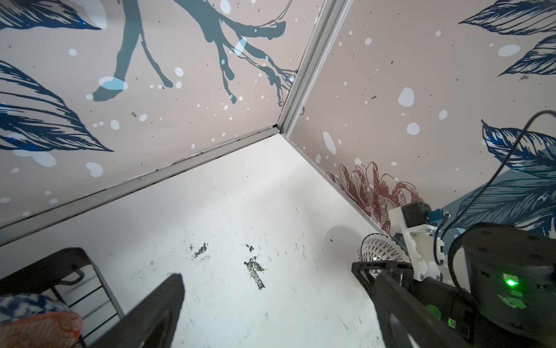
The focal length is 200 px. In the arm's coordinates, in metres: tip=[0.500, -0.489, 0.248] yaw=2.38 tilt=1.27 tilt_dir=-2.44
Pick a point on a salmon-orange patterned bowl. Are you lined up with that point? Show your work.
Salmon-orange patterned bowl: at (45, 327)
Where the gripper would land, going straight down: (215, 344)
Error right in the image ≈ -0.167 m
Error up in the image ≈ 0.005 m
Image right, in the arm's axes = (cos(yaw), sin(yaw)) = (cos(2.38), sin(2.38)) = (-0.724, 0.690)
Image up, in the arm's axes = (-sin(yaw), cos(yaw)) = (-0.690, -0.724)
Move = error right × image right + error up × image up = -0.167 × (-0.724, 0.690) + 0.005 × (-0.690, -0.724) = (0.117, -0.119) m
Target = tip + move = (0.500, -0.489) + (0.117, -0.119) = (0.617, -0.608) m
Length of the move = √(0.117² + (-0.119)²) = 0.167 m
Lined up (within 0.02 m)? 0.167 ≥ 0.02, so no
